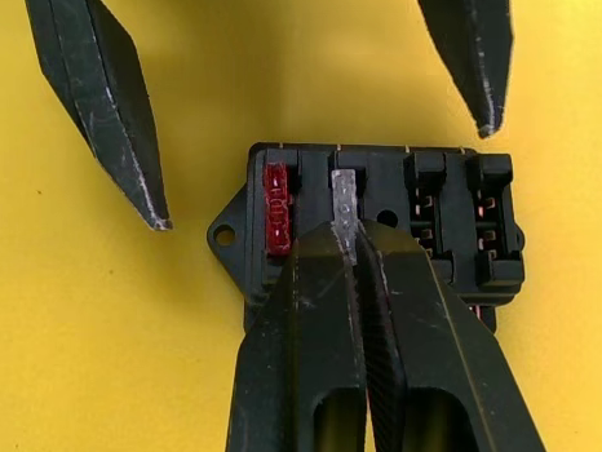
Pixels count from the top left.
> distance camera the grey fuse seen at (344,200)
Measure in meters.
I'd estimate 0.110 meters.
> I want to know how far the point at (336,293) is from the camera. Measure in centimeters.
7.1 centimeters from the camera.
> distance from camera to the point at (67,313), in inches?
The camera is 5.2 inches from the point at (67,313).
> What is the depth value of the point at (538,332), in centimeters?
Maybe 13.7 centimeters.
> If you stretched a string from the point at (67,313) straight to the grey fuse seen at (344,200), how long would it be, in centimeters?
They're about 7.8 centimeters apart.
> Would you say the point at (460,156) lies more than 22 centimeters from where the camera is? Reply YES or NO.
NO
